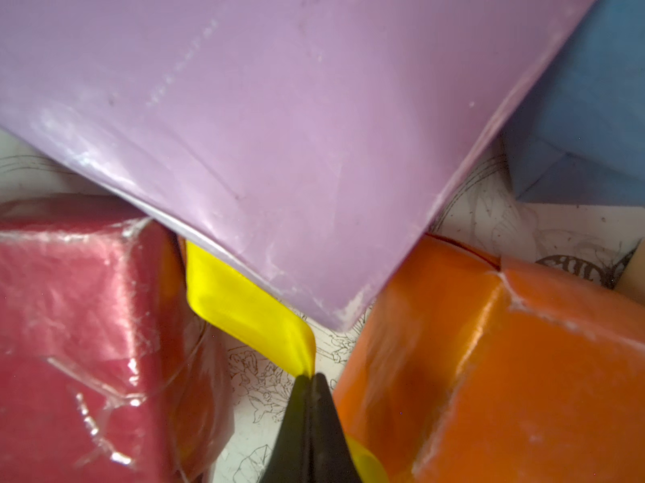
### Order the spot at (163, 99) and the spot at (523, 417) by distance to the camera: which is closest?
[1] the spot at (163, 99)
[2] the spot at (523, 417)
1

### Can you tell how far the spot at (89, 411) is from the camera?
[1] 83 millimetres
[2] 46 millimetres
[3] 25 millimetres
1

### Measure how far the dark red box near (34, 335) and the lilac box near (264, 125) are from each other.
[1] 55 millimetres
[2] 34 millimetres
[3] 145 millimetres
[4] 89 millimetres
4

### The flat yellow ribbon near (248, 308) to the orange box near (516, 377), how far?
[1] 91 millimetres
[2] 52 millimetres
1

### hey which is further back, the lilac box near (264, 125) or the orange box near (516, 377)
[1] the orange box
[2] the lilac box
1

### depth from camera for the flat yellow ribbon near (248, 308)
[1] 95 millimetres
[2] 176 millimetres
1

